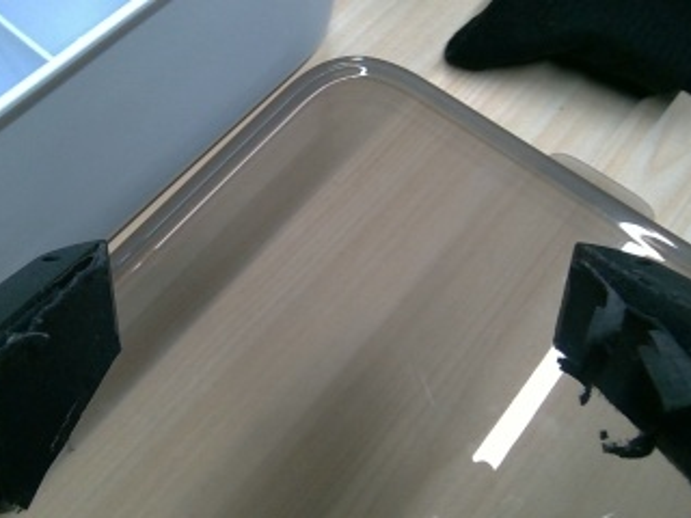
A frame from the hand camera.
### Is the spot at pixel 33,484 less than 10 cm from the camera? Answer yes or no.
Yes

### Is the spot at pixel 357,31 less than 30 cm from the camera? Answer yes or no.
Yes

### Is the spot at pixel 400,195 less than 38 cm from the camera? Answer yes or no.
Yes

